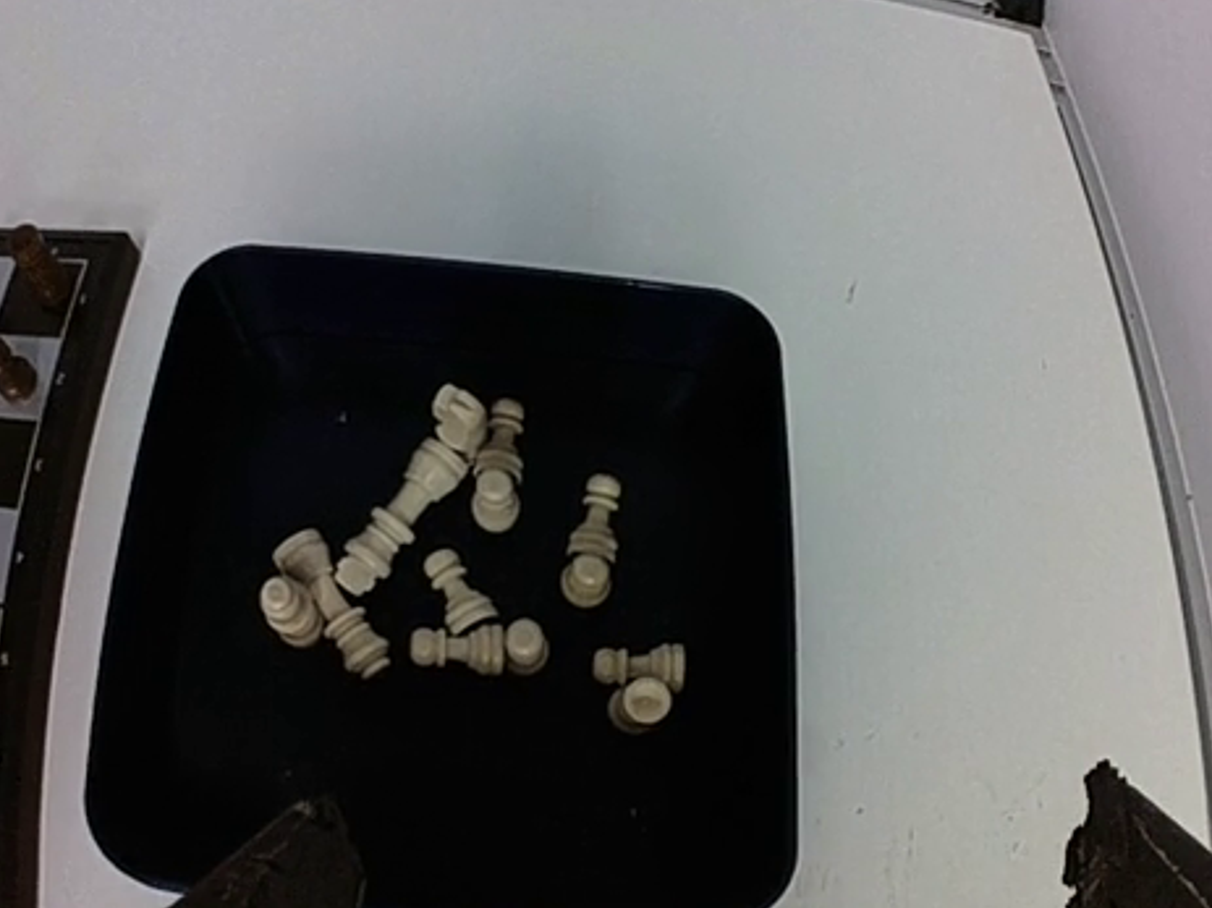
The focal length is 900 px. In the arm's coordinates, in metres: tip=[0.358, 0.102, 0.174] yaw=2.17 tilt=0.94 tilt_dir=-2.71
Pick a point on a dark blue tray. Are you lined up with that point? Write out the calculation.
Dark blue tray: at (681, 817)
Going straight down, the gripper lands at: (583, 832)
Error right in the image ~ 0.030 m
Error up in the image ~ 0.005 m
Image right, in the arm's axes = (cos(yaw), sin(yaw)) = (cos(2.17), sin(2.17)) = (-0.564, 0.826)
Image up, in the arm's axes = (-sin(yaw), cos(yaw)) = (-0.826, -0.564)
Move = error right * image right + error up * image up = 0.030 * (-0.564, 0.826) + 0.005 * (-0.826, -0.564) = (-0.021, 0.022) m
Goal = tip + move = (0.358, 0.102) + (-0.021, 0.022) = (0.337, 0.124) m
Length of the move = sqrt((-0.021)**2 + 0.022**2) = 0.030 m
Lined up (within 0.02 m)? 0.030 >= 0.02, so no
